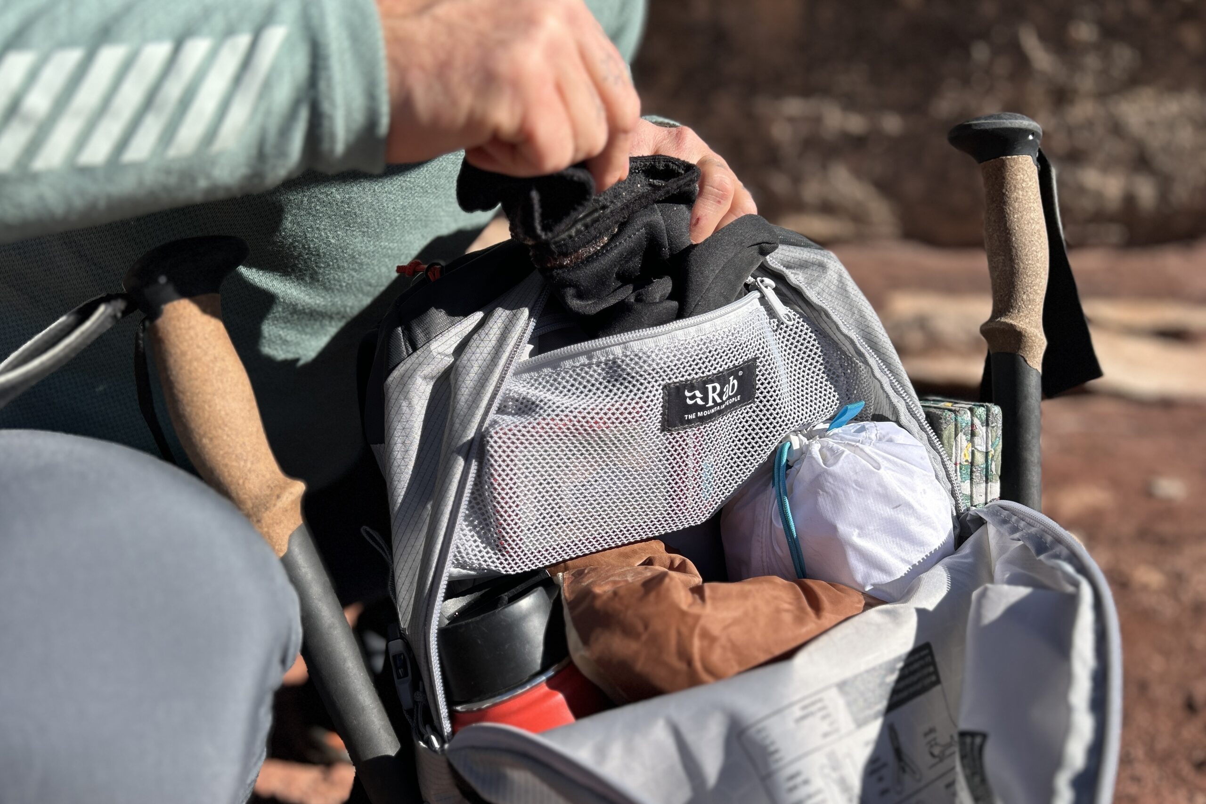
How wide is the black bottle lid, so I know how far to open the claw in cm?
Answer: 7.8 cm
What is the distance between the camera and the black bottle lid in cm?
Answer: 70.0 cm
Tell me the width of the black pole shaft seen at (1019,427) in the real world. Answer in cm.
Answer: 2.5 cm
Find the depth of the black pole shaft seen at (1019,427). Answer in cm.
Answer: 84.9 cm
